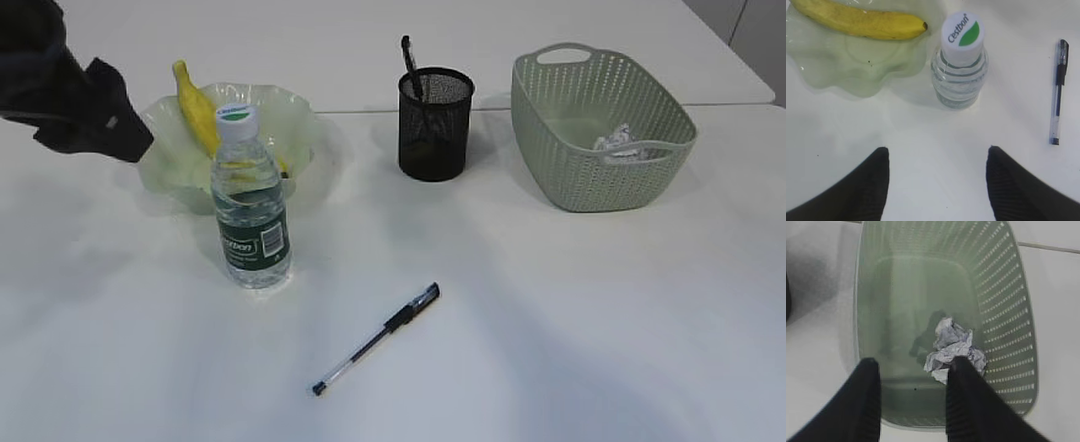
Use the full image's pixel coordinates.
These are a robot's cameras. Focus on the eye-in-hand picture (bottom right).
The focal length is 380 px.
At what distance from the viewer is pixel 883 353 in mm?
394

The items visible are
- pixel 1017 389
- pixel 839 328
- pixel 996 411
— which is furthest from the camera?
pixel 839 328

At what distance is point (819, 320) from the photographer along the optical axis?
0.390 meters

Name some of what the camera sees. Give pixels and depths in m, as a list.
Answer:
- green basket (1008, 311): 0.384 m

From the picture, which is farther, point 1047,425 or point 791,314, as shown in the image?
point 1047,425

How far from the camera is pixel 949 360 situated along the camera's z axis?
1.169 ft

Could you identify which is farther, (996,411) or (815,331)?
(815,331)

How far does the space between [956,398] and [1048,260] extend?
0.421 meters

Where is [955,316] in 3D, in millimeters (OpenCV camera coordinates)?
(25, -16, 426)

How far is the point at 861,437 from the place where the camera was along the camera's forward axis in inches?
3.37

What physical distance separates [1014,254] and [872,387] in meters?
0.300

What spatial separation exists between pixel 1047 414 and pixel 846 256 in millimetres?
275

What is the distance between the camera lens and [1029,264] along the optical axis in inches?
18.71

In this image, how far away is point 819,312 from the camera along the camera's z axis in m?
0.392

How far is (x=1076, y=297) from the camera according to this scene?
0.478 m

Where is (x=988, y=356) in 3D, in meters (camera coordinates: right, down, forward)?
(0.058, 0.025, 0.412)

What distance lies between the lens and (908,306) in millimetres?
416

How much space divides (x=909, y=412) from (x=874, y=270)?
0.153 meters
